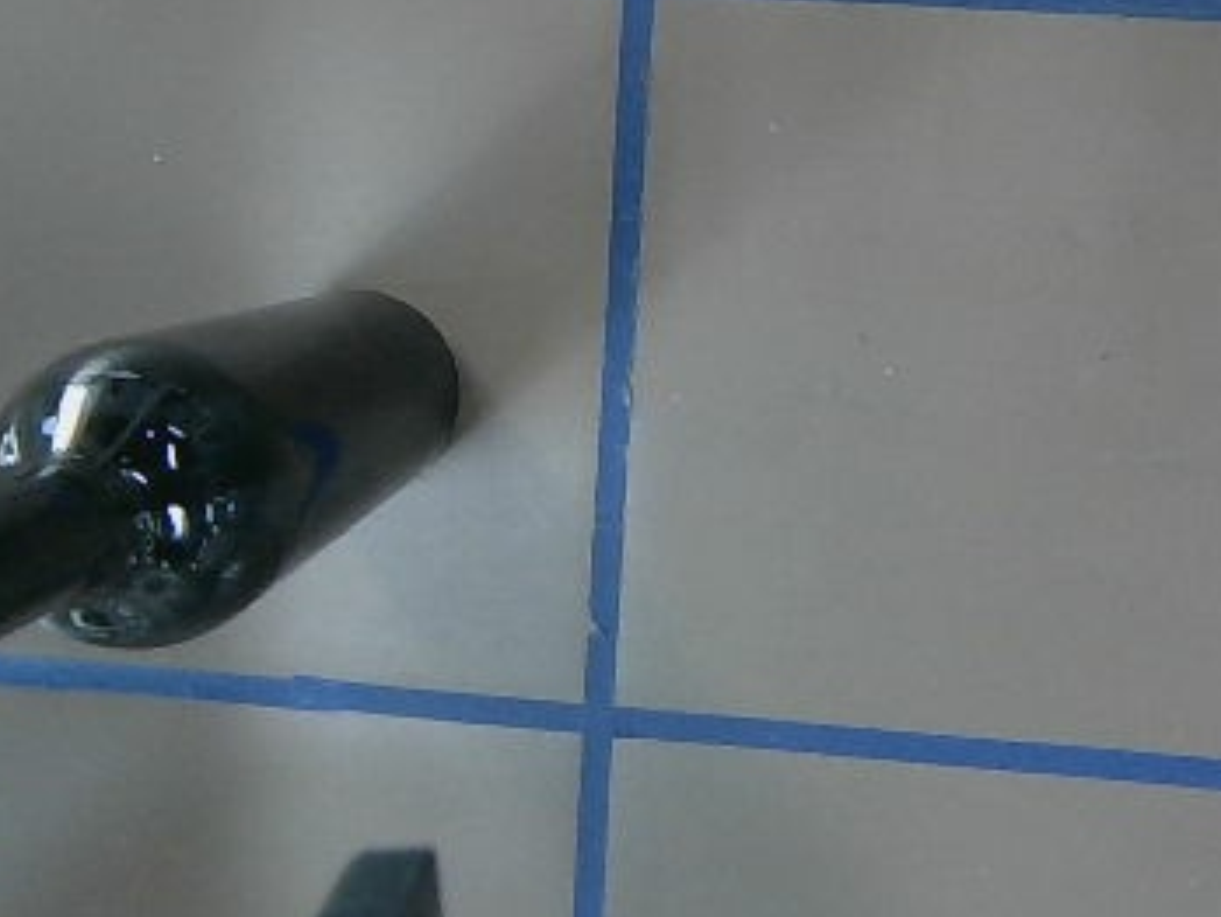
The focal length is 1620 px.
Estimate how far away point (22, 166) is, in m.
0.525
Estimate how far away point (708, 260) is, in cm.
50.9
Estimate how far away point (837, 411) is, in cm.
51.1
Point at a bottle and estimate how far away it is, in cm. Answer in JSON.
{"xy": [162, 470], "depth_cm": 35.1}
